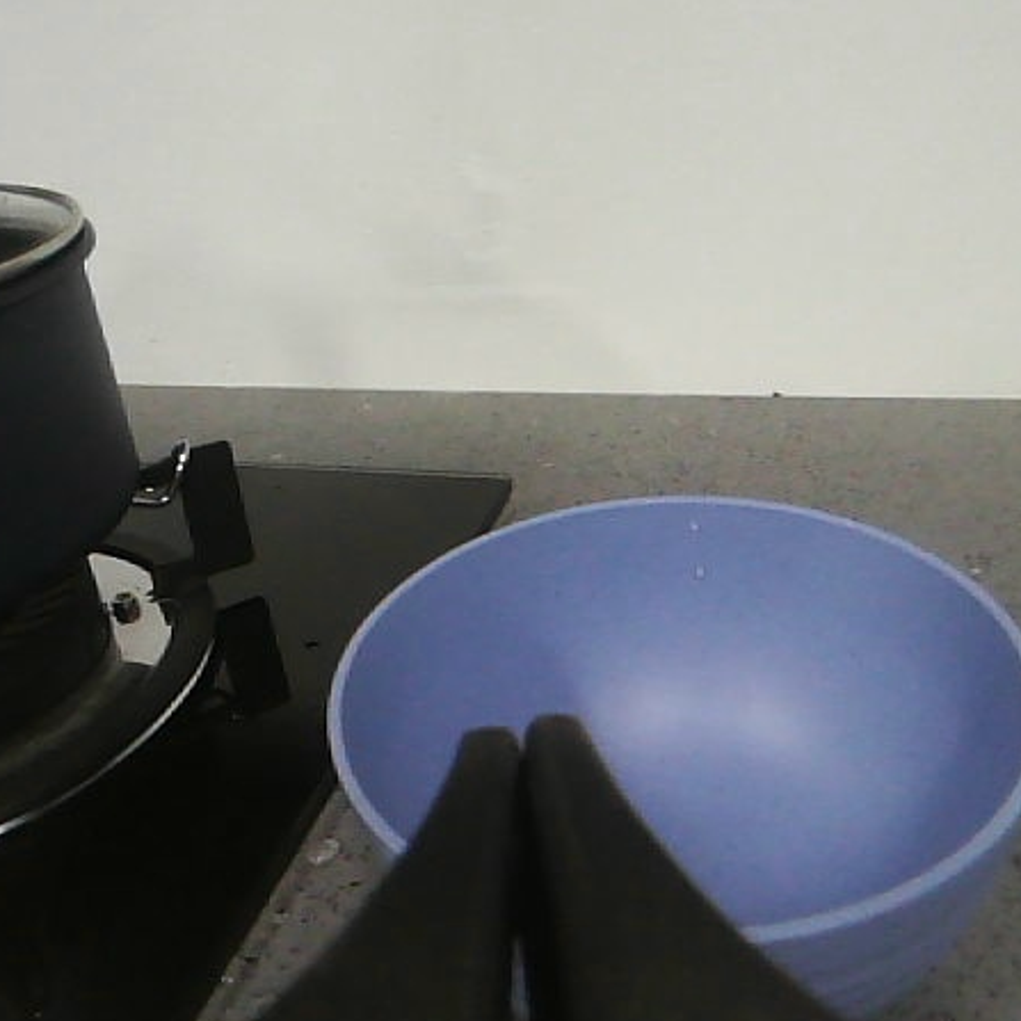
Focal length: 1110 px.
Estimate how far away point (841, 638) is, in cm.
29.5
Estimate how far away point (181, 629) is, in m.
0.381
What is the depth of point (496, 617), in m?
0.295
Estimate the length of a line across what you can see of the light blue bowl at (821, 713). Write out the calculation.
Real span ~ 14.7 cm
Edge pixels: (387, 600), (1014, 828)
Apparent span = sqrt((1014 - 387)**2 + (828 - 600)**2) = 667 px
